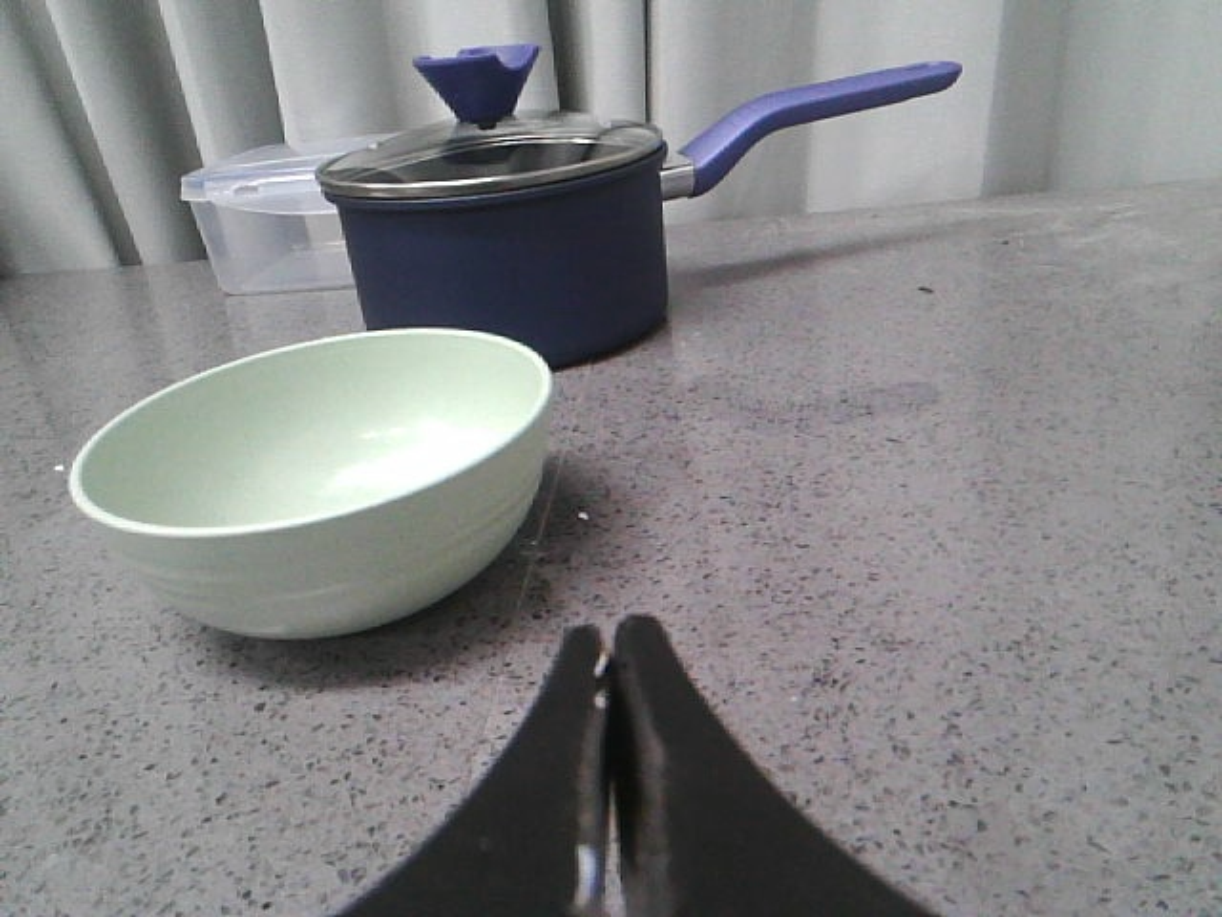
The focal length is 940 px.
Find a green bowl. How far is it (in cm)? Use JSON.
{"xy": [316, 476], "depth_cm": 33.3}
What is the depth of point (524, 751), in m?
0.083
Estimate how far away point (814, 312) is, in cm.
47.5
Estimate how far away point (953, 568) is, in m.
0.268
